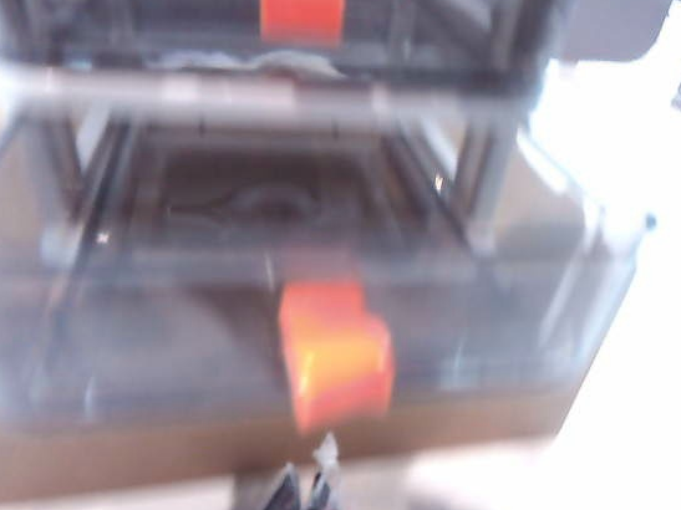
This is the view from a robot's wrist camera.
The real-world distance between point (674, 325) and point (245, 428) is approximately 0.248 metres.
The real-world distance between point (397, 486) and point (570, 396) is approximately 0.077 metres.
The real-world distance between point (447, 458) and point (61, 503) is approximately 0.142 metres.
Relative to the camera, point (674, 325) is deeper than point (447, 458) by 0.086 metres.
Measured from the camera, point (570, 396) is 0.220 metres away.
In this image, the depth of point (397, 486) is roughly 0.213 metres.
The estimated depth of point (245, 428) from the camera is 0.199 metres.
